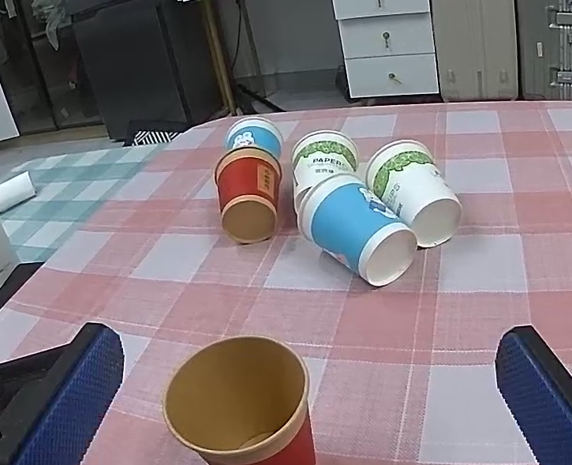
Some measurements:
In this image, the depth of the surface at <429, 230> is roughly 0.406 meters.
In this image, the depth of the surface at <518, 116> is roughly 0.605 meters.
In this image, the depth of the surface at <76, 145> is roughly 2.306 meters.
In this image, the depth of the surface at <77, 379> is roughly 0.093 meters.
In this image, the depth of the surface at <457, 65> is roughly 1.610 meters.
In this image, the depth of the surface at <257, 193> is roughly 0.466 meters.
